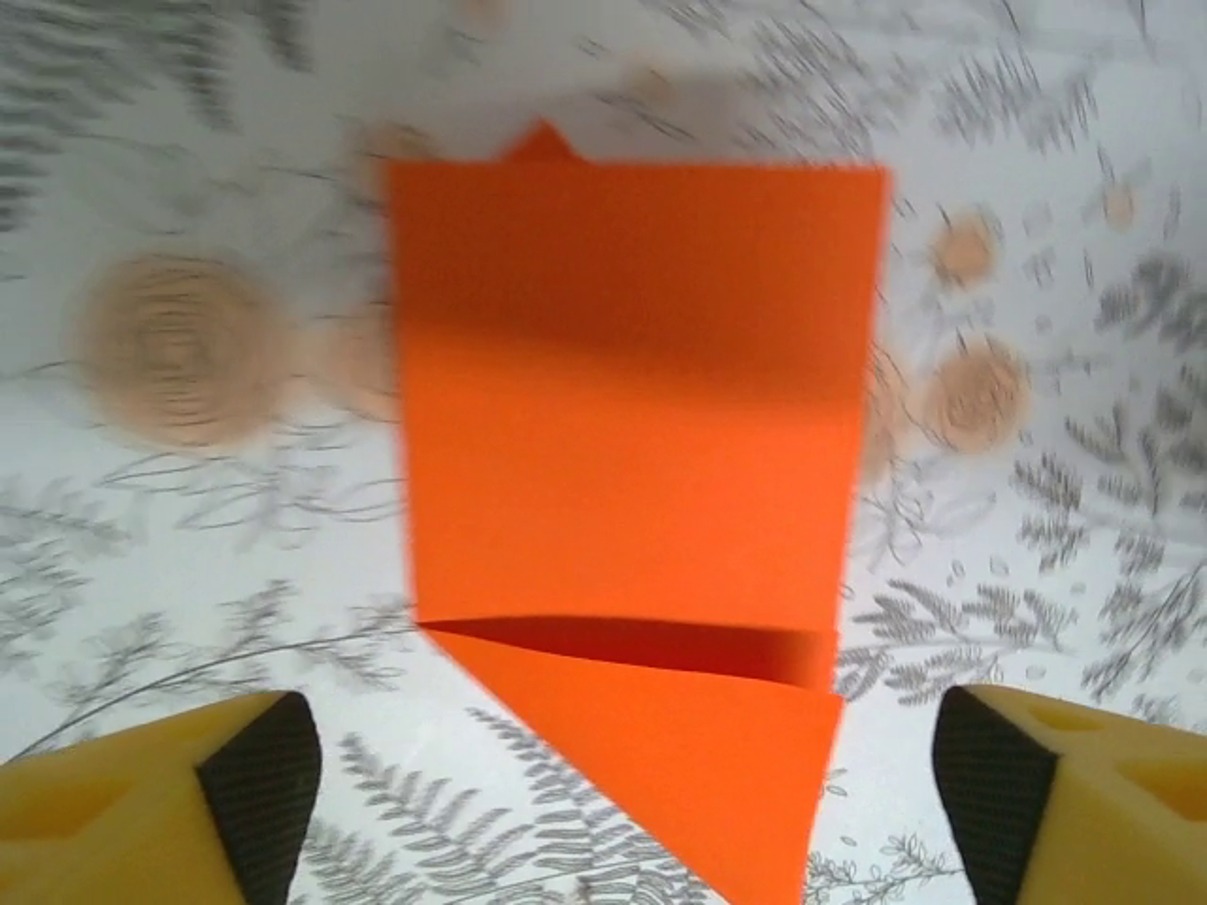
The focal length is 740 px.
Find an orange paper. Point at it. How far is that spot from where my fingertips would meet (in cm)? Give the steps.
Where the fingertips would meet: at (624, 722), depth ≈ 9.4 cm
Orange paper: at (634, 340), depth ≈ 16.2 cm
Forward = object depth − fingertip depth = 16.2 − 9.4 = 6.8 cm
Right of the fingertips ≈ 0.4 cm
Down from the fingertips ≈ -5.9 cm
Straight-line distance = √(forward² + right² + down²) = √(6.8² + 0.4² + (-5.9)²) = 9.0 cm
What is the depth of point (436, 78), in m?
0.152
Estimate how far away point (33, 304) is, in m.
0.142
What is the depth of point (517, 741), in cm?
17.9
